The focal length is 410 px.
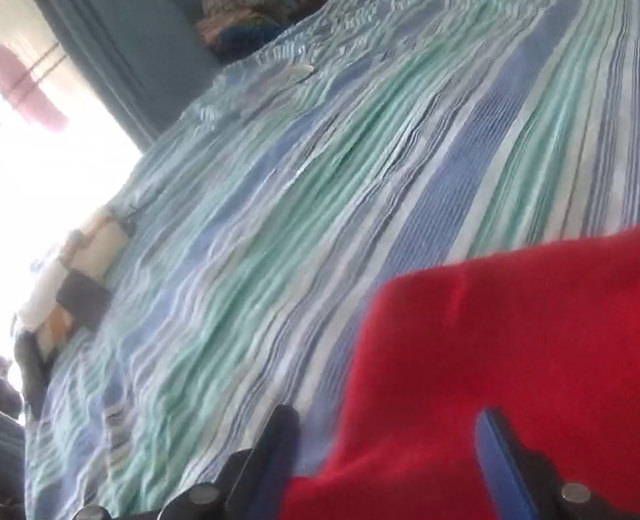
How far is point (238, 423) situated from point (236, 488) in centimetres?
21.4

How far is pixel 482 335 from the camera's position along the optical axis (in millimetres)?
199

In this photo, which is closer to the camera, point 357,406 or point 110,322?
point 357,406

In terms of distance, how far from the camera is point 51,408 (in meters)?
0.505

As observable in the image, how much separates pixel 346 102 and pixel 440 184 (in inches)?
10.82

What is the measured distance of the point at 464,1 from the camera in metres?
0.657

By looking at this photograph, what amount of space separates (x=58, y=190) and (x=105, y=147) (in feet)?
2.259

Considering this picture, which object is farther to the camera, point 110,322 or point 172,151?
point 172,151

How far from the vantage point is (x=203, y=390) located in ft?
1.042

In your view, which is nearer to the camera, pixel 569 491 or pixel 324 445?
pixel 569 491

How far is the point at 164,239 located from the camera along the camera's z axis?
1.873ft

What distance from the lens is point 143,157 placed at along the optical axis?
1038 millimetres

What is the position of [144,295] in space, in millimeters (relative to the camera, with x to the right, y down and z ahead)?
(-234, 41, 501)

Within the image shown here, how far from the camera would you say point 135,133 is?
1.722 meters

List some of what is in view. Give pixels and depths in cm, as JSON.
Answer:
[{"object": "red garment", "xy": [517, 378], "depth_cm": 17.7}]

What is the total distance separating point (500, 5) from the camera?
0.572 metres

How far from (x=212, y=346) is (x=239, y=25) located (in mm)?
1856

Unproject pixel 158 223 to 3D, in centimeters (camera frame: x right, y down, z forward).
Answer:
(-26.9, -6.5, 63.6)
